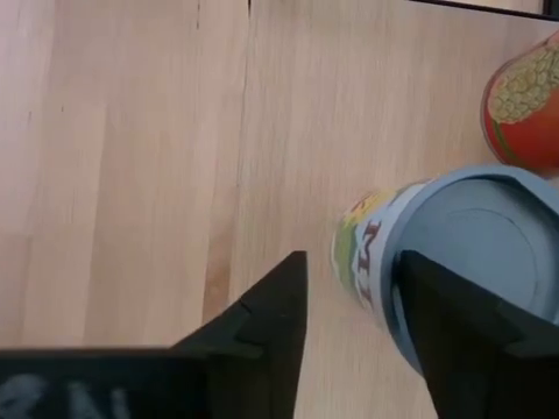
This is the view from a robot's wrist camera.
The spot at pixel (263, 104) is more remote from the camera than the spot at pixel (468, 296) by 10.9 centimetres.
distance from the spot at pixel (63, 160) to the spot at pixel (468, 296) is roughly 33.7 centimetres
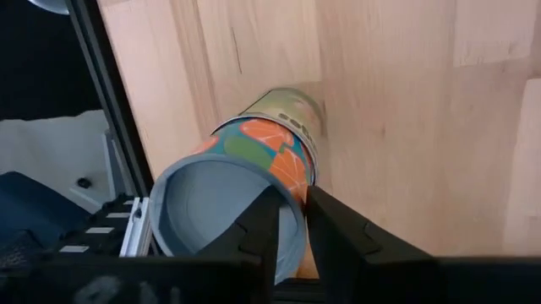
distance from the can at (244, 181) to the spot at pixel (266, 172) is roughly 1.7 centimetres
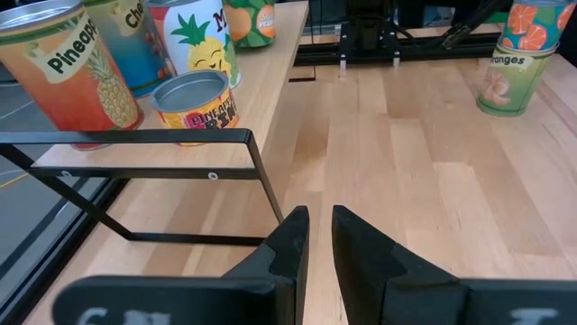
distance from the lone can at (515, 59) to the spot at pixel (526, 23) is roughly 4.3 centimetres
